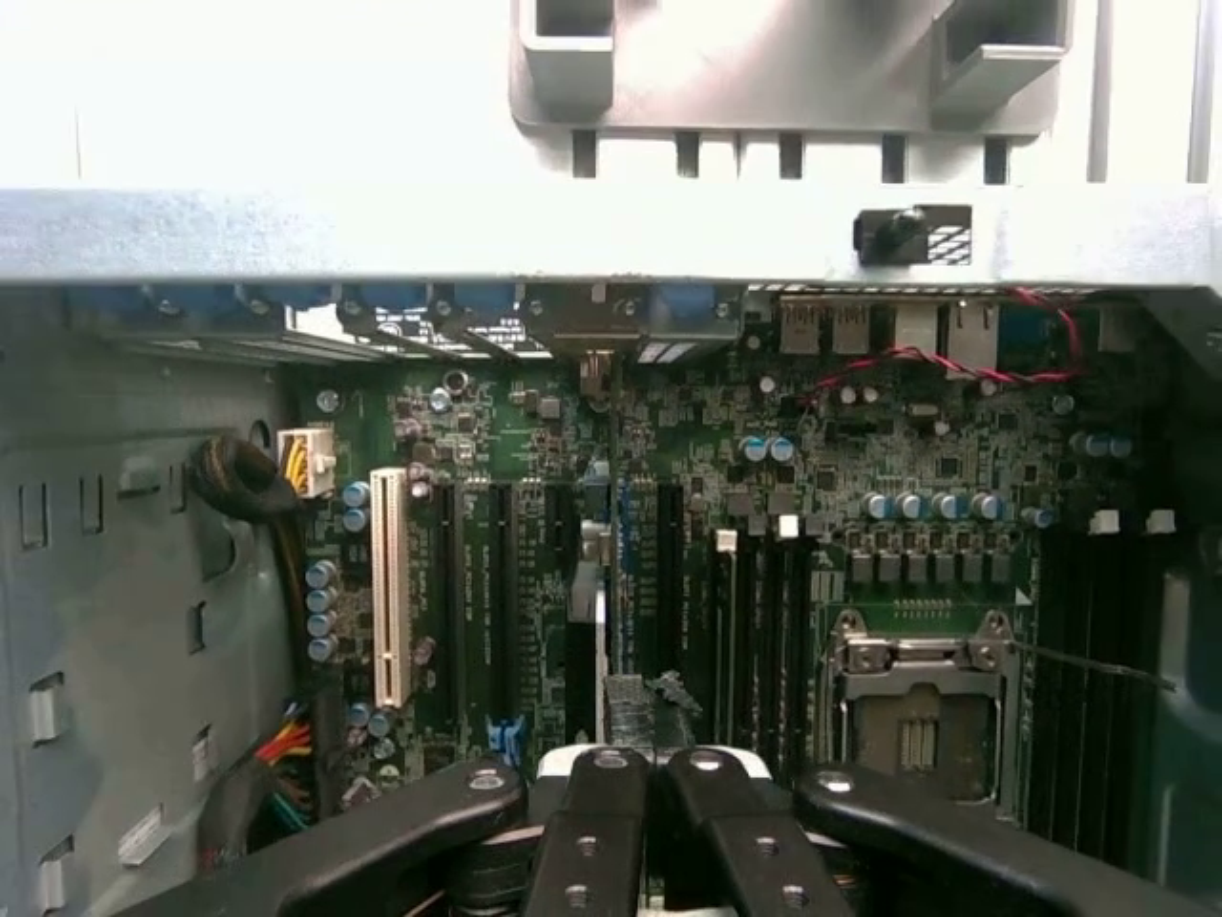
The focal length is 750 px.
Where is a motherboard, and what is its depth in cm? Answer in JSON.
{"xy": [766, 545], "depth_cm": 27.5}
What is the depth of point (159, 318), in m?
0.165
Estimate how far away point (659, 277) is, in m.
0.126
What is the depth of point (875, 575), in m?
0.279
